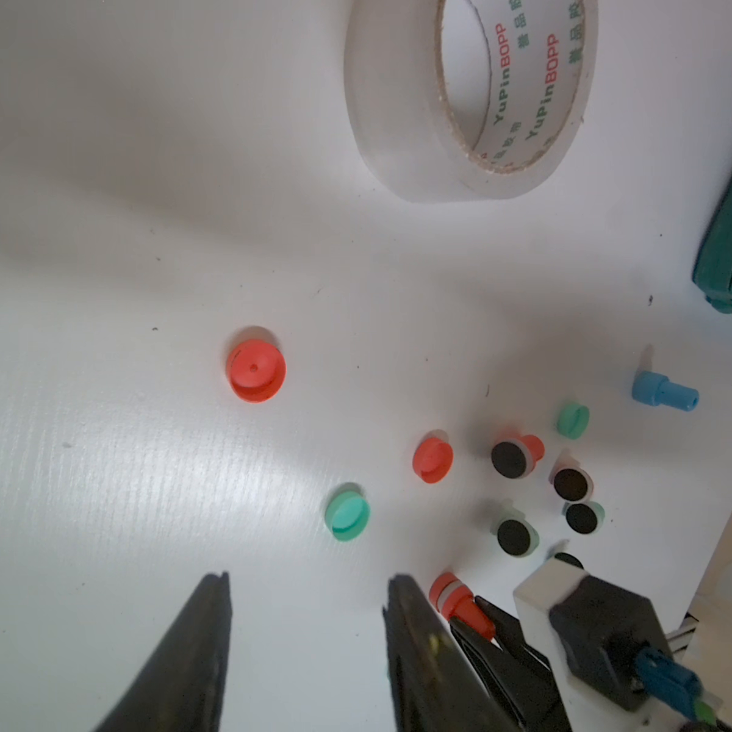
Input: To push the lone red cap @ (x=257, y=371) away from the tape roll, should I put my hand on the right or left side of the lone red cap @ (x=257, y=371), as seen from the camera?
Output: Right.
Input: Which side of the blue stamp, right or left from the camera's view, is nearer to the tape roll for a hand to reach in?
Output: Left.
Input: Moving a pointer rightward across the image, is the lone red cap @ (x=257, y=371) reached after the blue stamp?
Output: No.
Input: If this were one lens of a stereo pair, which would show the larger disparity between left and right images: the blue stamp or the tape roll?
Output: The tape roll.
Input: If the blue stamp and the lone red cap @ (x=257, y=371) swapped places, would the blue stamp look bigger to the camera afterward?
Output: Yes.
